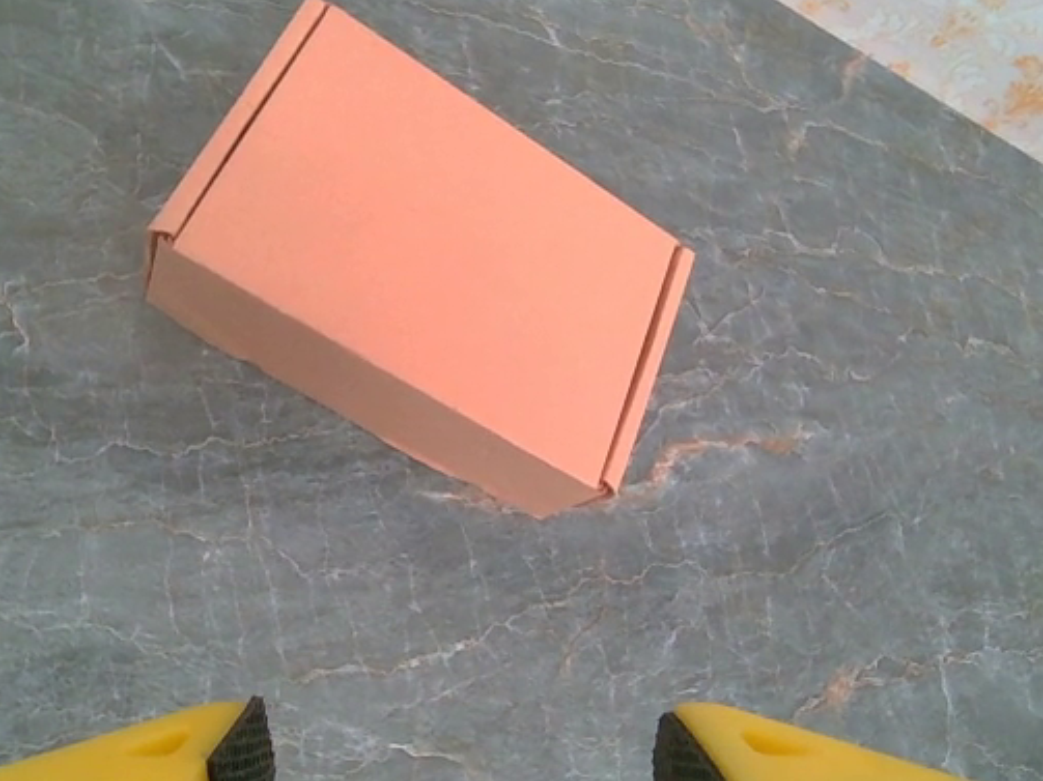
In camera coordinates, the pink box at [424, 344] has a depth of 236 millimetres.
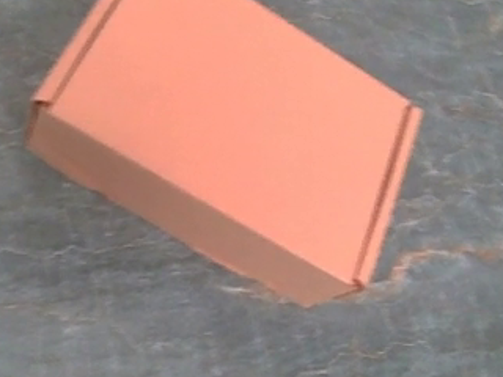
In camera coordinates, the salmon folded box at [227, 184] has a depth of 247 millimetres.
